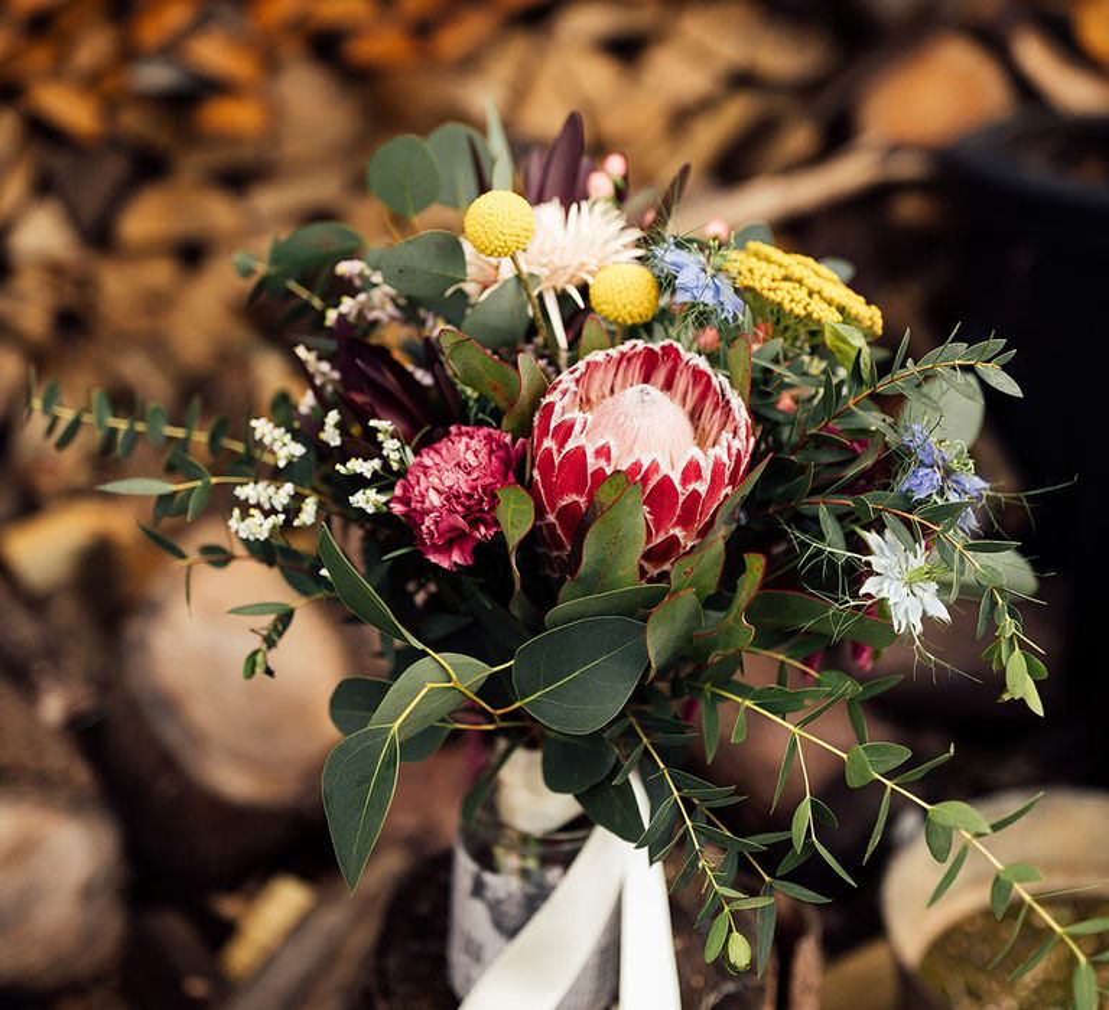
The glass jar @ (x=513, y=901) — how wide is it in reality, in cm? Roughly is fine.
10
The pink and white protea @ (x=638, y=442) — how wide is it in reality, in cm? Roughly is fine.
10
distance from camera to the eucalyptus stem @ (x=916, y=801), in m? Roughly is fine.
0.69
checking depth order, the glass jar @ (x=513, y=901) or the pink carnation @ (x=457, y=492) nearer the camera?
pink carnation
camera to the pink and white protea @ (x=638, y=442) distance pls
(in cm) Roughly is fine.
71
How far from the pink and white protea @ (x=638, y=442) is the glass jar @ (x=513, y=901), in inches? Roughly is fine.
12
